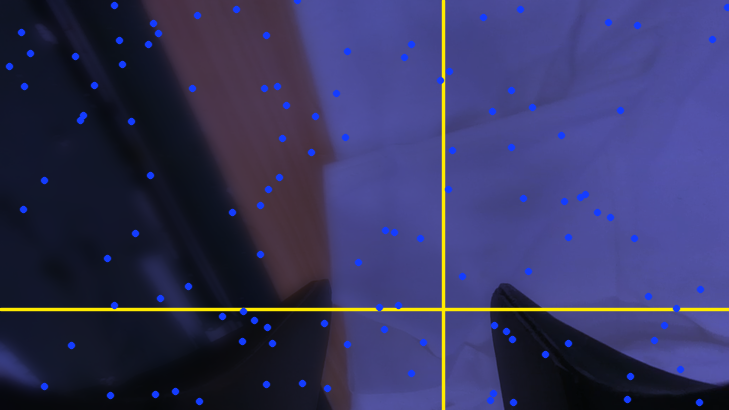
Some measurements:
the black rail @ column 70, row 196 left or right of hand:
Left
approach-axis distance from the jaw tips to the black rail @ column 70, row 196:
6.6 cm
